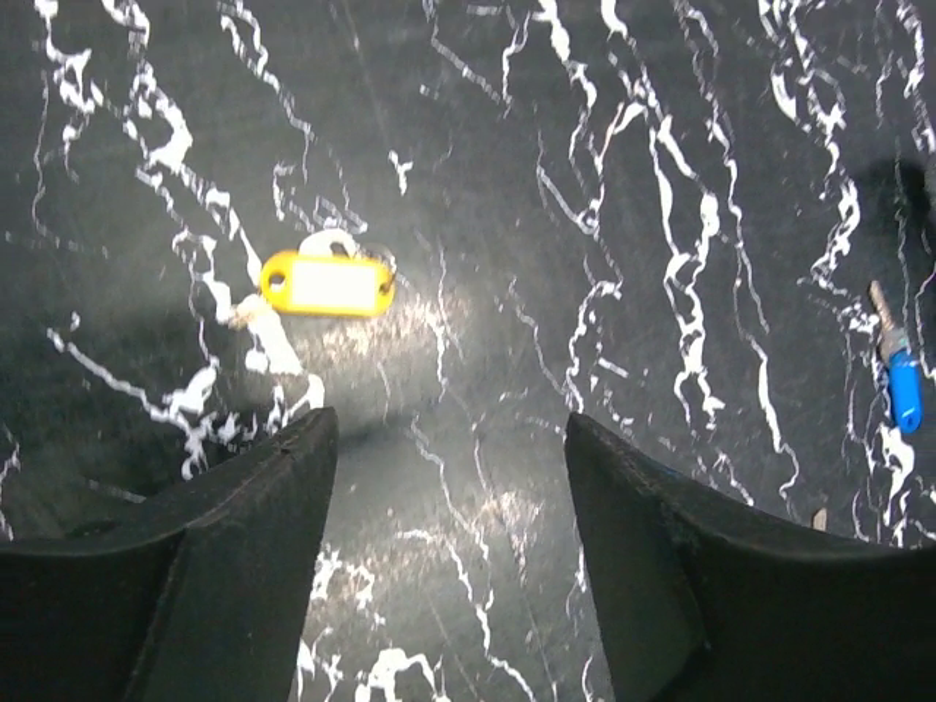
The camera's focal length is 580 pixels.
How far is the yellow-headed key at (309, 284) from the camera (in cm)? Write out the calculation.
Actual span ≈ 4.8 cm
Edges: (261, 280), (392, 291)
Span in pixels = √((392 - 261)² + (291 - 280)²) = 131 px
Distance from the camera = focal length · actual span / span in pixels = 580 · 4.8 / 131 = 21.3 cm
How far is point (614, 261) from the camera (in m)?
0.264
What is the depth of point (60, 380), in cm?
18.4
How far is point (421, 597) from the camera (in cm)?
22.7
